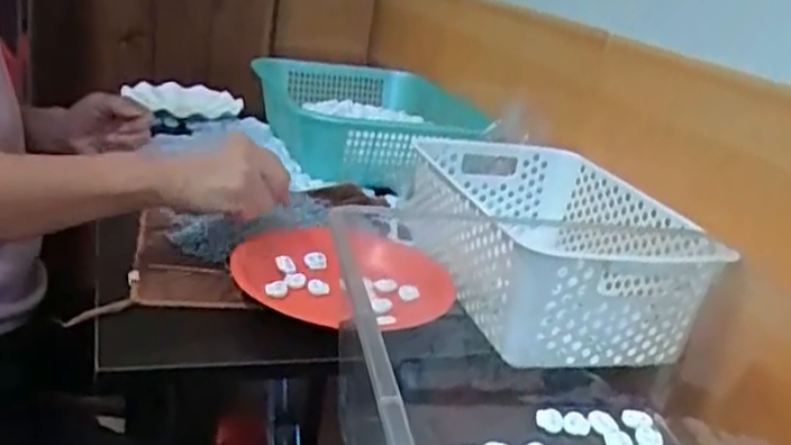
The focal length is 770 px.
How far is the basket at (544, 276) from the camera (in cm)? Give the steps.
Edge pixels: (413, 141), (698, 311)
Real size ≈ 32.7 cm
Apparent size = √((698 − 413)² + (311 − 141)²) = 332 px
Distance from the camera = focal length × real size ÷ apparent size = 770 × 32.7 ÷ 332 = 75.8 cm
